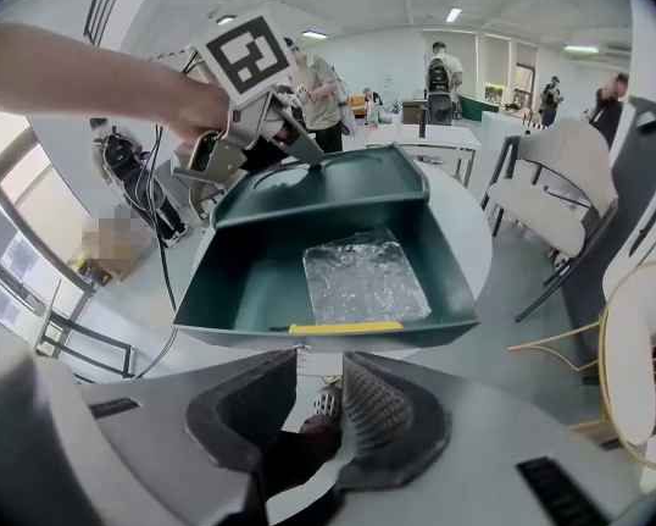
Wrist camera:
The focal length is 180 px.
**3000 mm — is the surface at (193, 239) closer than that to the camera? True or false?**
True.

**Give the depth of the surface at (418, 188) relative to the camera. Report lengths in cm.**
I'd say 16.8 cm.

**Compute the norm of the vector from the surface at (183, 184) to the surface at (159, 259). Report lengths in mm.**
Around 1360 mm, point to point.

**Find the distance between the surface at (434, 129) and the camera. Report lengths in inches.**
Around 40.0 in.

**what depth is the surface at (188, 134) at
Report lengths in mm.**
Estimated at 132 mm.

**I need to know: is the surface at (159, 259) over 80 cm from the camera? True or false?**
True.

